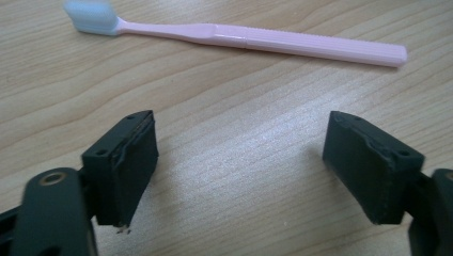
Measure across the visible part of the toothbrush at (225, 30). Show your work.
Actual size: about 18.6 cm
Endpoints: (67, 13), (405, 51)
Size in the image = sqrt((405 - 67)^2 + (51 - 13)^2) = 340 px
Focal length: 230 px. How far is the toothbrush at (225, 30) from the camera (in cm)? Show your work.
Depth = focal length * actual size / size in the image = 230 * 18.6 / 340 = 12.6 cm
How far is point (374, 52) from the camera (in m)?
0.12
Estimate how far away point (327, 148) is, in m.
0.10
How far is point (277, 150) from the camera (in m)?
0.11
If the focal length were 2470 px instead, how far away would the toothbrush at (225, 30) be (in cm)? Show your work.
Depth = focal length * actual size / size in the image = 2470 * 18.6 / 340 = 135.1 cm
